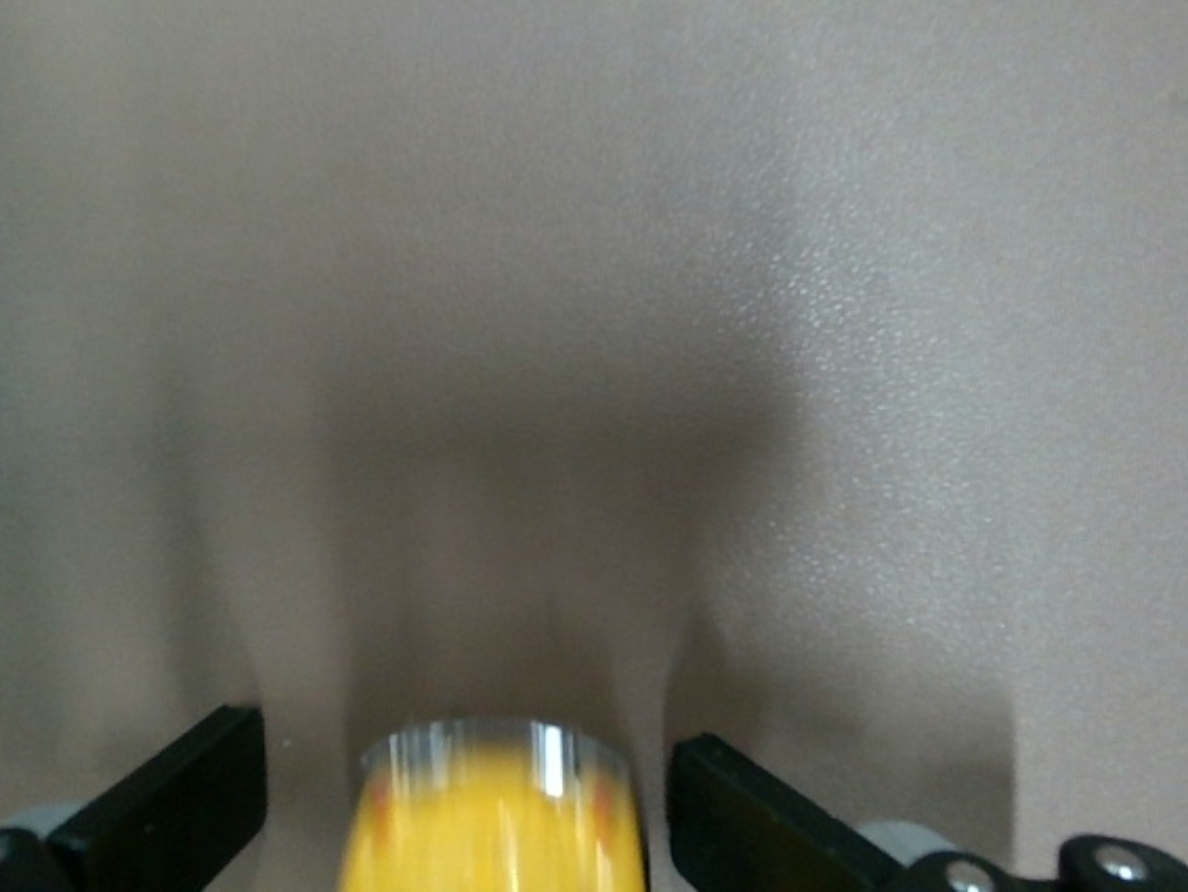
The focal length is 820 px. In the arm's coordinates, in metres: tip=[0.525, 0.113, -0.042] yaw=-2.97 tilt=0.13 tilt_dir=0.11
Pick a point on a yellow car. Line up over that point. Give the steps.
Yellow car: at (475, 806)
Where the gripper would land: (480, 704)
Error right in the picture ≈ 0.010 m
Error up in the picture ≈ 0.010 m (as if seen from straight overhead; perspective puts the point's pixel below the landing spot)
Picture right, in the arm's axes = (cos(yaw), sin(yaw)) = (cos(-2.97), sin(-2.97)) = (-0.985, -0.171)
Picture up, in the arm's axes = (-sin(yaw), cos(yaw)) = (0.171, -0.985)
Move = error right × picture right + error up × picture up = 0.010 × (-0.985, -0.171) + 0.010 × (0.171, -0.985) = (-0.008, -0.012) m
New position = tip + move = (0.525, 0.113) + (-0.008, -0.012) = (0.517, 0.101) m
Distance to move = √((-0.008)² + (-0.012)²) = 0.014 m
Lined up already (within 0.02 m)? 0.014 < 0.02, so yes
